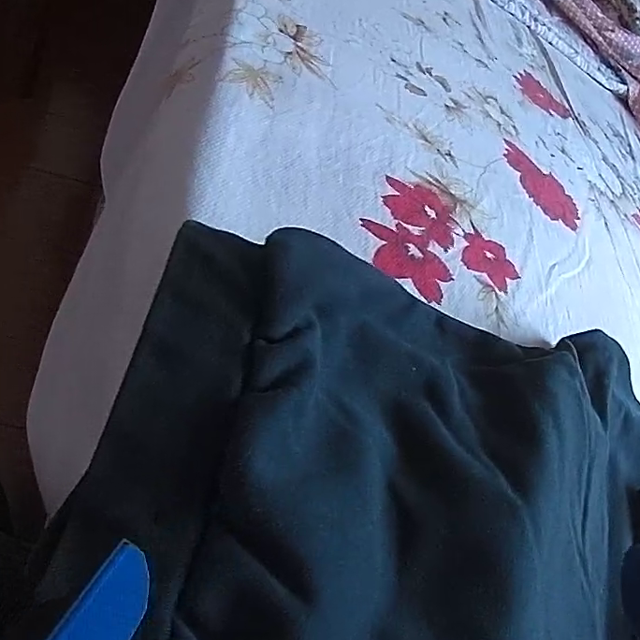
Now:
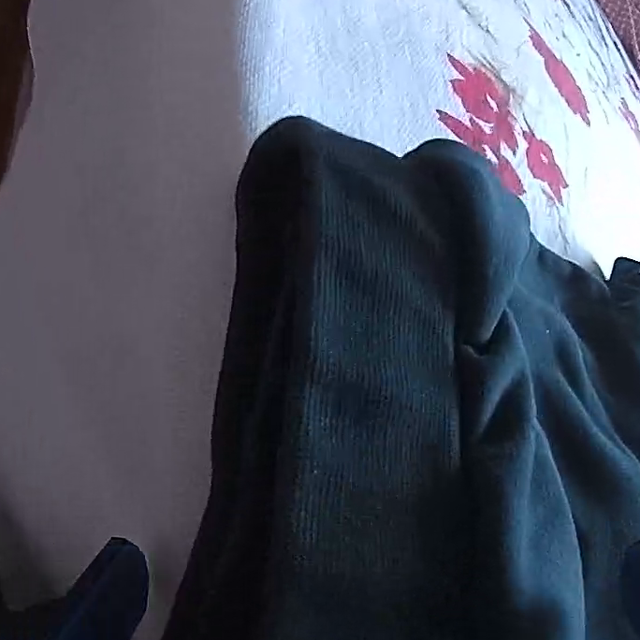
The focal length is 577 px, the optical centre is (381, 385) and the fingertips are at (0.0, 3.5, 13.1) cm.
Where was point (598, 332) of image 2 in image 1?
[493, 383]
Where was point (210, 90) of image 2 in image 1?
[170, 210]
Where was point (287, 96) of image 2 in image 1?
[219, 215]
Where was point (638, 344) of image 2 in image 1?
[532, 390]
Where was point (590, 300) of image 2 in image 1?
[493, 360]
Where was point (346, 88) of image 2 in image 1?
[274, 206]
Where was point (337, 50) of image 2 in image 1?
[271, 180]
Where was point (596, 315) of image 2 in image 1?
[495, 370]
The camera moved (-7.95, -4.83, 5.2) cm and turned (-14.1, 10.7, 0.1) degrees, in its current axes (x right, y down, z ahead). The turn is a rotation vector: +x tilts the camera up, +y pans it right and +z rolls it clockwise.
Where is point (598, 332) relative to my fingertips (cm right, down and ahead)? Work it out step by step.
Match in image 1: (493, 383)
Lens distortion: small
Without the rotation = (493, 383) rotated by (14.1, -10.7, -0.1) degrees = (385, 239)
Disparity in x = 385 - 598 = -213 px
Pixels from centre = 385 - 381 = 4 px
Depth = (focal length · move right - pixels from centre · move ahead) / disparity = (577 · (-7.95) - 4 · 5.2) / (-213) = (-4587.15 - 20.8) / (-213) = -4607.95 / (-213) = 21.6 cm
Right of the camera ≈ 8.6 cm
Down from the camera ≈ -2.1 cm
Offset = (right, down, depth) - fingertips = (8.6, -2.1, 21.6) - (0.0, 3.5, 13.1) = (8.6, -5.6, 8.5) cm
Would the fingertips close on that exact spot? no
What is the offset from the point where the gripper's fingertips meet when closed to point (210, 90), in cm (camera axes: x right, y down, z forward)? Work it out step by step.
Match in image 1: (170, 210)
Lens distortion: too large to triangulate
Estimated depth ≈ 11.1 cm
Right of the camera ≈ -3.8 cm
Down from the camera ≈ -6.5 cm
Offset = (right, down, depth) - fingertips = (-3.8, -6.5, 11.1) - (0.0, 3.5, 13.1) = (-3.8, -10.0, -2.0) cm
Would the fingertips close on that exact spot? no
